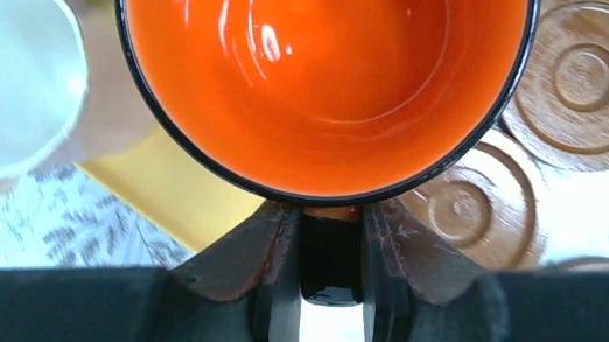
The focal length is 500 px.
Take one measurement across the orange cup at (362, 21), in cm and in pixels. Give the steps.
Physical size ≈ 8.0 cm
Edges: (120, 21), (534, 21)
Size in the image = 534 − 120 = 414 px
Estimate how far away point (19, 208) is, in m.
0.310
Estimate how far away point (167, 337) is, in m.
0.032
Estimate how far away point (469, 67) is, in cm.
11.3
